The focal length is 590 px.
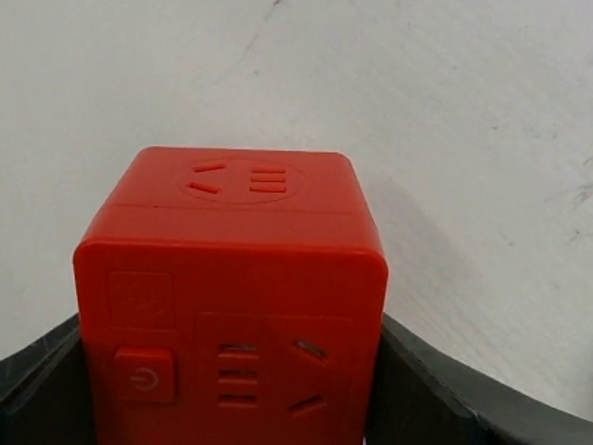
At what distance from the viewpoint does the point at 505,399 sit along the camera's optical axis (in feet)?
0.302

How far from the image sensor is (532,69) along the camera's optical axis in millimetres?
205

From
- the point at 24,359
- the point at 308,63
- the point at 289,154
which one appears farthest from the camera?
the point at 308,63

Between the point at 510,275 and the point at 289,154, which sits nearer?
the point at 289,154

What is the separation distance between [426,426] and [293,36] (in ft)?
0.506

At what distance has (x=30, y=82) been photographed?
0.711ft

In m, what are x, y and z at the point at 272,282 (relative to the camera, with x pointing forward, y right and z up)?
(0.108, -0.005, -0.011)

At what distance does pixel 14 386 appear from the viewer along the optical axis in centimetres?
8.6

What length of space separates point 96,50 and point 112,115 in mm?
28

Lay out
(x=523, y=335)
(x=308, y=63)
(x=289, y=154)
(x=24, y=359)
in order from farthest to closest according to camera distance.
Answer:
(x=308, y=63)
(x=523, y=335)
(x=289, y=154)
(x=24, y=359)

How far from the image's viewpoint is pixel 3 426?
74mm

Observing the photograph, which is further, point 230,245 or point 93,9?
point 93,9

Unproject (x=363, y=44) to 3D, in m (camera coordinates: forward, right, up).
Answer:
(0.210, 0.023, 0.062)

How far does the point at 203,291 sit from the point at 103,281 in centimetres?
1.9

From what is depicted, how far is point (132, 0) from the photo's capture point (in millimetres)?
220

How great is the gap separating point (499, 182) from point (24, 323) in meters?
0.168

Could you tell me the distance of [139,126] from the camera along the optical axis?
210 millimetres

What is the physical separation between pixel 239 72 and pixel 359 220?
0.110 m

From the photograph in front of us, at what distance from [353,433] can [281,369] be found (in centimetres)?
2.2

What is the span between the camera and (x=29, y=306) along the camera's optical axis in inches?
7.83

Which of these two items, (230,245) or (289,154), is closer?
(230,245)

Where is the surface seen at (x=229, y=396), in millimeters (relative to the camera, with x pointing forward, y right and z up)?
(117, -14, -35)

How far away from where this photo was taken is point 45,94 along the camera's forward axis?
21.5 cm
